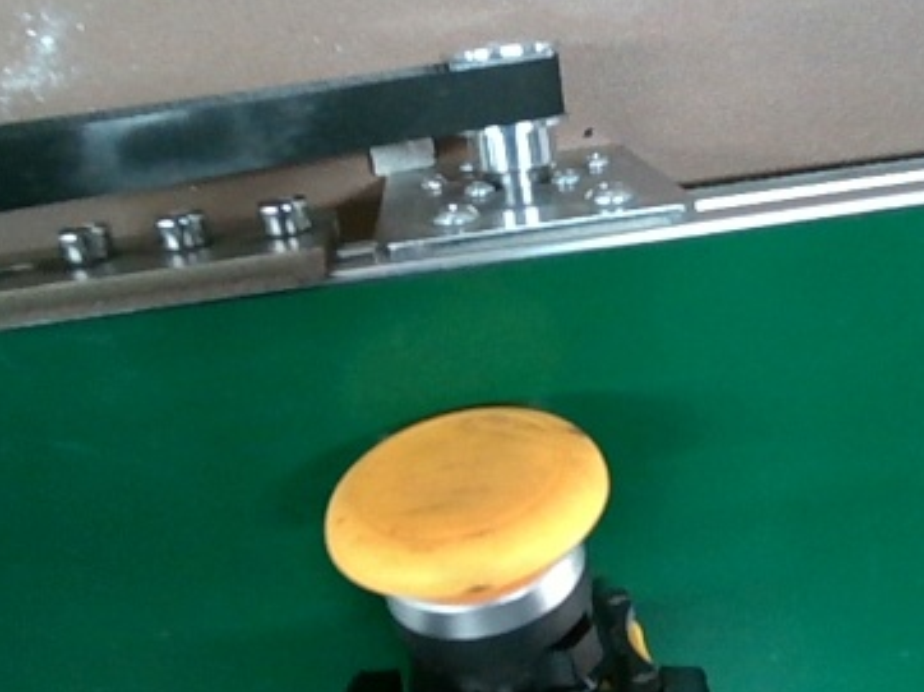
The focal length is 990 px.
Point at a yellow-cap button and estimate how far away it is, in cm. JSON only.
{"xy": [465, 504], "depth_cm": 12.8}
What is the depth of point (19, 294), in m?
0.138
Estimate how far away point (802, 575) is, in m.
0.172
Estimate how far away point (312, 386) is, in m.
0.146
